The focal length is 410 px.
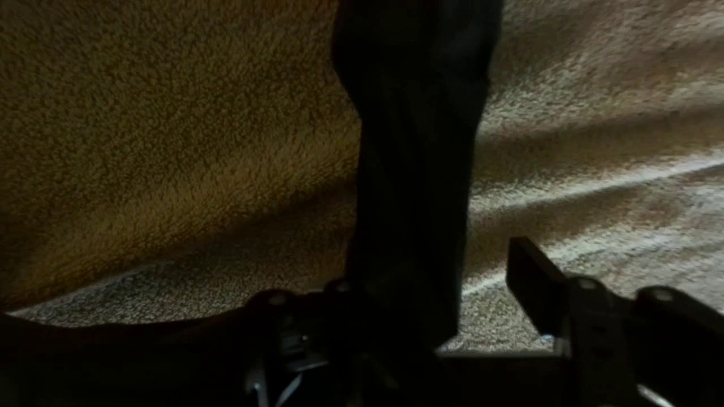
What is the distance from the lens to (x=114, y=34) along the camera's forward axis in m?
0.18

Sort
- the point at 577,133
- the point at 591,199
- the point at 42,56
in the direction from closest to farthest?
1. the point at 42,56
2. the point at 577,133
3. the point at 591,199

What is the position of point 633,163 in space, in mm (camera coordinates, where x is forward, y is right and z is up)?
(264, 172, 27)

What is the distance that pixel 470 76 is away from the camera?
0.706ft

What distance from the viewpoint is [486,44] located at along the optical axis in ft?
0.69

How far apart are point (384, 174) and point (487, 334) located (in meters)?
0.18

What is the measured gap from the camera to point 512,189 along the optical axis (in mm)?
257

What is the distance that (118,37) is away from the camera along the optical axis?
0.593 ft

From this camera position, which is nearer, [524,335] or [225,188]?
[225,188]

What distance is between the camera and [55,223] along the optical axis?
21.2 cm

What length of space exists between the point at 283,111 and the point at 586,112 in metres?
0.17

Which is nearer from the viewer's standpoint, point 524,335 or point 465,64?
point 465,64

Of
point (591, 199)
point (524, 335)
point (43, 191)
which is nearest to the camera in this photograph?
point (43, 191)

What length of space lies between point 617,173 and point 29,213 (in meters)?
0.34

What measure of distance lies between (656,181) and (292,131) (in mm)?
242

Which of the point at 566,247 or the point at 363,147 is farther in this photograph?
the point at 566,247

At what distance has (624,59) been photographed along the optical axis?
0.767 ft

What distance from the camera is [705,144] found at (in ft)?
0.88

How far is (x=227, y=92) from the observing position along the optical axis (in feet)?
0.65

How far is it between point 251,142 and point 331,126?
1.63 inches

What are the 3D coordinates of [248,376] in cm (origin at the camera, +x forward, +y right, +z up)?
(8.8, -2.4, -3.6)

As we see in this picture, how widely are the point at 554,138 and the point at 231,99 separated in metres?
0.18

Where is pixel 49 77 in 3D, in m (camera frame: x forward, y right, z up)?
(0.183, -0.138, 0.057)
